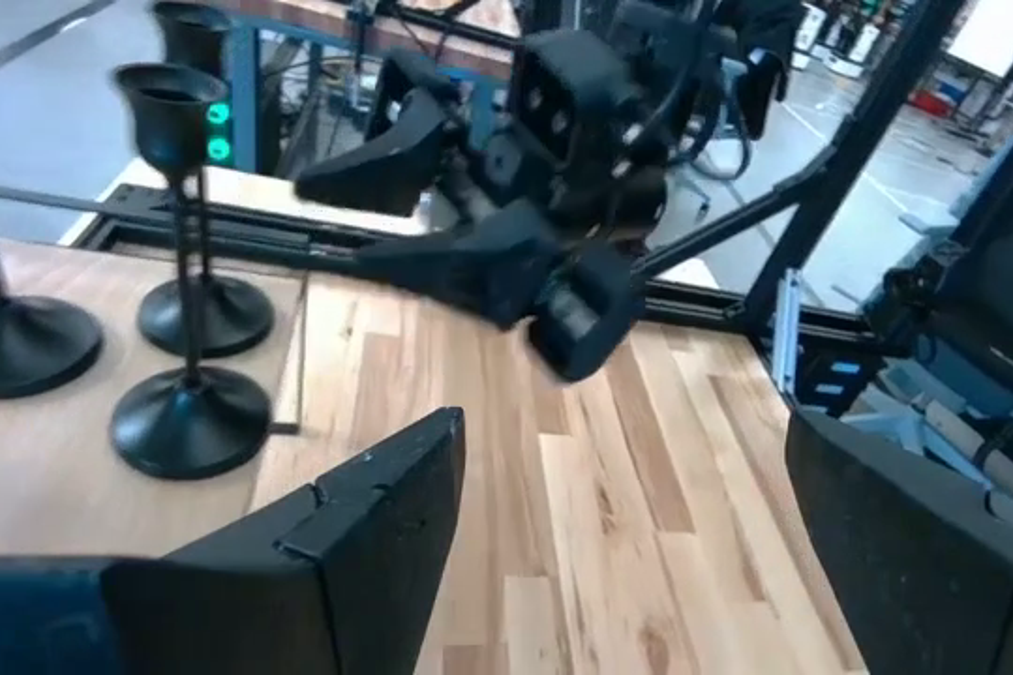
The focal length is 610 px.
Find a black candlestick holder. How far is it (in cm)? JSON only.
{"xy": [192, 415], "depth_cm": 28.3}
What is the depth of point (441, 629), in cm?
41.1
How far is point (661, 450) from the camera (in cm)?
61.2
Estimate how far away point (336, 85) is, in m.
2.790
